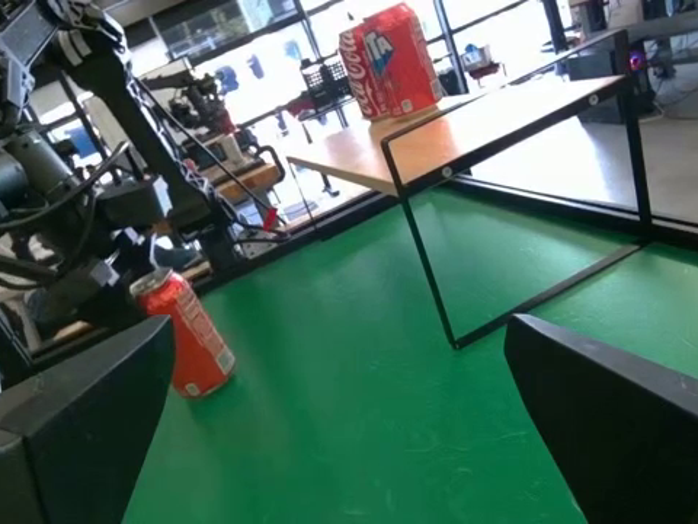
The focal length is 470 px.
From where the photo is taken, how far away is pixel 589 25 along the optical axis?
3.560 m

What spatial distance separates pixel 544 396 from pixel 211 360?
1.338 feet

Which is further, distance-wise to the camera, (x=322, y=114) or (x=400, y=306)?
(x=322, y=114)

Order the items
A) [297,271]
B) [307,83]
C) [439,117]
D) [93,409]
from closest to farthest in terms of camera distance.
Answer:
[93,409], [439,117], [297,271], [307,83]

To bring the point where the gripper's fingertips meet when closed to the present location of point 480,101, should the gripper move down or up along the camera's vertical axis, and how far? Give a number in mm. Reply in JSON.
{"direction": "up", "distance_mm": 183}

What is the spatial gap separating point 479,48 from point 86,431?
12.888 ft

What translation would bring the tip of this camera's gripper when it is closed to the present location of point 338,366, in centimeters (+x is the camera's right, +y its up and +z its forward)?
(-1.2, -7.8, 33.2)

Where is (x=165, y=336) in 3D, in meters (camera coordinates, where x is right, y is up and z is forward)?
(-0.039, -0.016, 0.097)

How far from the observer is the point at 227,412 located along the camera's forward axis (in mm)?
434

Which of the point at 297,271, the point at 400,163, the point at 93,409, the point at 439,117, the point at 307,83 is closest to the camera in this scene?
the point at 93,409

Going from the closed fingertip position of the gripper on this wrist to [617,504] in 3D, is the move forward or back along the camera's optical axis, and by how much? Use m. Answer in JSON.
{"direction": "back", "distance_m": 0.031}

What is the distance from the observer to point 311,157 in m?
0.587

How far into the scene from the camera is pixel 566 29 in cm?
358.2

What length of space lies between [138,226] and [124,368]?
0.374 m

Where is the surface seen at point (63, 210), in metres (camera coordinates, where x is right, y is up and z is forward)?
(-0.237, 0.043, 0.370)

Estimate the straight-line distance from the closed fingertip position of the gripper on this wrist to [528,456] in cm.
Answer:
23.0

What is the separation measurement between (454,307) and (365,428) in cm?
15.9

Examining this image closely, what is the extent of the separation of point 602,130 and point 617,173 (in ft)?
2.555

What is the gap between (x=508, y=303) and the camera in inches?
17.25

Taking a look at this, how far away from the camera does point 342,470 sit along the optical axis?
326mm

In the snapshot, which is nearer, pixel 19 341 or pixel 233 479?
pixel 233 479

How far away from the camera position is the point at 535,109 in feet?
1.333

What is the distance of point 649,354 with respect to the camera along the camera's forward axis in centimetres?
33.1

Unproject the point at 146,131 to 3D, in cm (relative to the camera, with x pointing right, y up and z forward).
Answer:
(-27.2, 17.5, 61.1)

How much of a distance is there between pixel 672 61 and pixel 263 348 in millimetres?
3620

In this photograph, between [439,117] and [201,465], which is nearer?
[201,465]

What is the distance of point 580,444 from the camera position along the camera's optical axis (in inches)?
3.41
